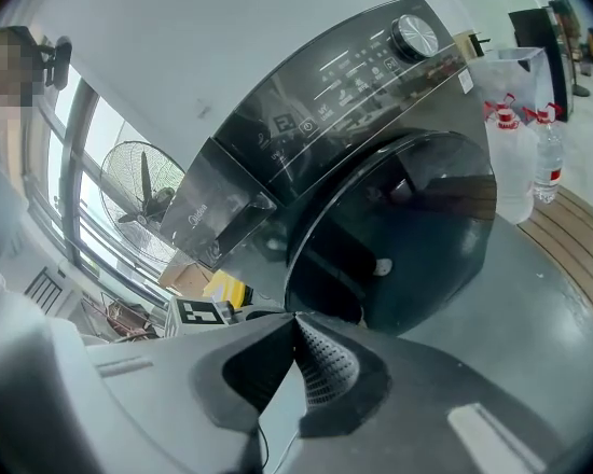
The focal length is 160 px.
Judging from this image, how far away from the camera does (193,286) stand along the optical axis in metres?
1.214

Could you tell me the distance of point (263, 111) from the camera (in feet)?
0.508

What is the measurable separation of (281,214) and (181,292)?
1546 millimetres

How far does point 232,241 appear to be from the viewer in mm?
247

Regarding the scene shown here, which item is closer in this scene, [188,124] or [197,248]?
[197,248]

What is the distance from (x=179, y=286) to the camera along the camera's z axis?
120.9 cm

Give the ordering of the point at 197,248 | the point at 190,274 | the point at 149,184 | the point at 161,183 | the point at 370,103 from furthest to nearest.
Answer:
the point at 190,274 → the point at 161,183 → the point at 149,184 → the point at 197,248 → the point at 370,103

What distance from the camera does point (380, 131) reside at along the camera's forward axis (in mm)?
170

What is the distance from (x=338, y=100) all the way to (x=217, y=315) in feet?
0.970

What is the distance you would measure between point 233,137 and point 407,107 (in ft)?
0.730

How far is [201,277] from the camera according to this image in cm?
116.8

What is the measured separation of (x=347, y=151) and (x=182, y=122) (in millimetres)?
1060

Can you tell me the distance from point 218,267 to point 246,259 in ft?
0.209

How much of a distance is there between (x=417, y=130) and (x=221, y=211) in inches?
11.66

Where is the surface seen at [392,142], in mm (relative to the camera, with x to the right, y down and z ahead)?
(124, -121, 173)

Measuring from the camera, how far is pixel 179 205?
0.210m

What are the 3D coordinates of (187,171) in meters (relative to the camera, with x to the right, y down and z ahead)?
(-0.145, -0.086, 0.184)

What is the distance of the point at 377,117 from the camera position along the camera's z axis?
0.525 feet

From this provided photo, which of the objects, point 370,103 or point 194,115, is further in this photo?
point 194,115

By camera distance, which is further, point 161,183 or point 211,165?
point 161,183

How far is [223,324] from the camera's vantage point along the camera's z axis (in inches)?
6.77

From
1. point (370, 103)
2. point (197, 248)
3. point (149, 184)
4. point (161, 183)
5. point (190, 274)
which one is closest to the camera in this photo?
point (370, 103)

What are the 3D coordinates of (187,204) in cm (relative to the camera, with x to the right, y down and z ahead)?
(-15.9, -4.7, 20.9)
